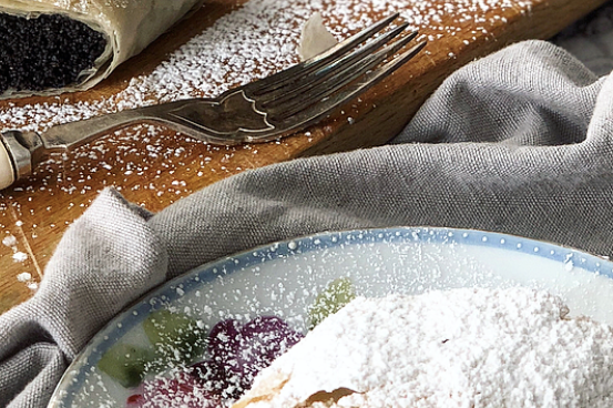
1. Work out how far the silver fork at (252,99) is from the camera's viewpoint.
538 millimeters.
